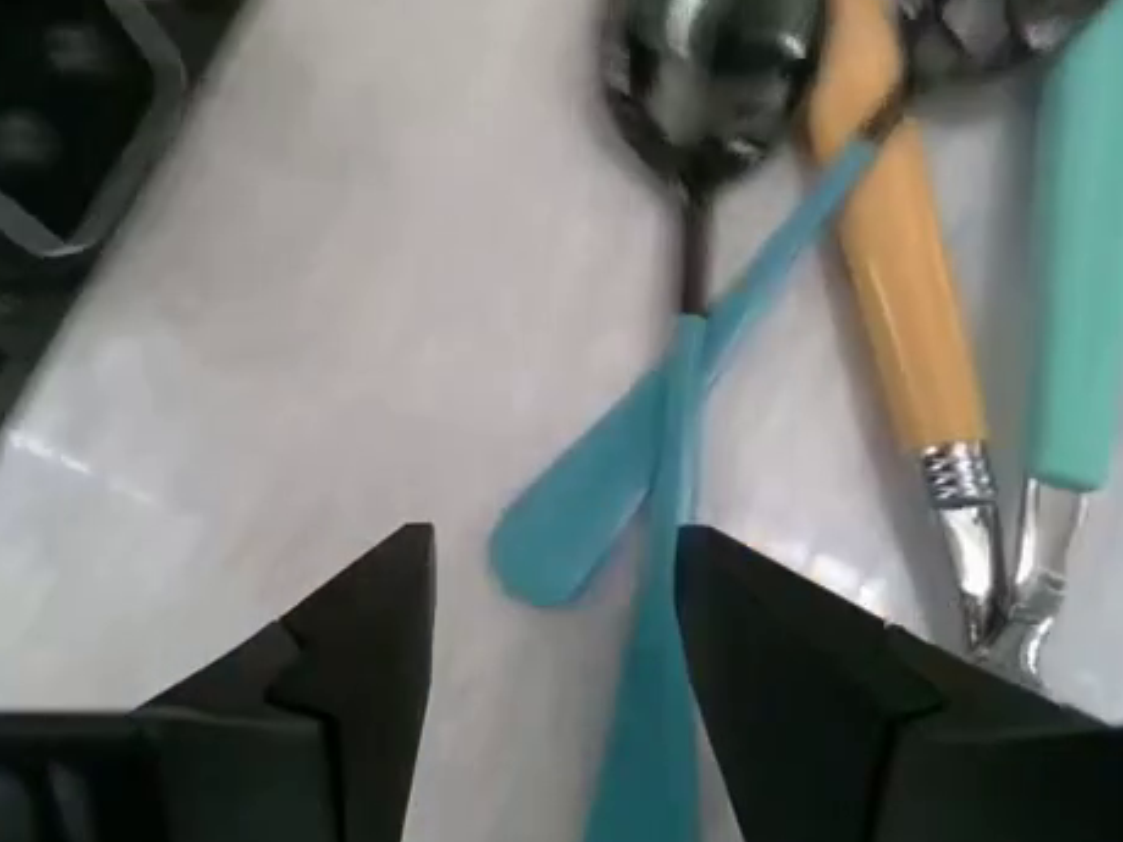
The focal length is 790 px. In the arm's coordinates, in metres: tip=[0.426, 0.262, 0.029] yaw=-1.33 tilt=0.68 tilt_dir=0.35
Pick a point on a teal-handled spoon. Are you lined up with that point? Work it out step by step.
Teal-handled spoon: pixel (684, 399)
Spot straight below the gripper: (558, 576)
Error right in the image ≈ 0.021 m
Error up in the image ≈ 0.028 m
Image right, in the arm's axes = (cos(yaw), sin(yaw)) = (cos(-1.33), sin(-1.33)) = (0.238, -0.971)
Image up, in the arm's axes = (-sin(yaw), cos(yaw)) = (0.971, 0.238)
Move = error right × image right + error up × image up = 0.021 × (0.238, -0.971) + 0.028 × (0.971, 0.238) = (0.032, -0.014) m
Target = tip + move = (0.426, 0.262) + (0.032, -0.014) = (0.458, 0.248) m
Length of the move = √(0.032² + (-0.014)²) = 0.035 m
Lined up (within 0.02 m)? 0.035 ≥ 0.02, so no
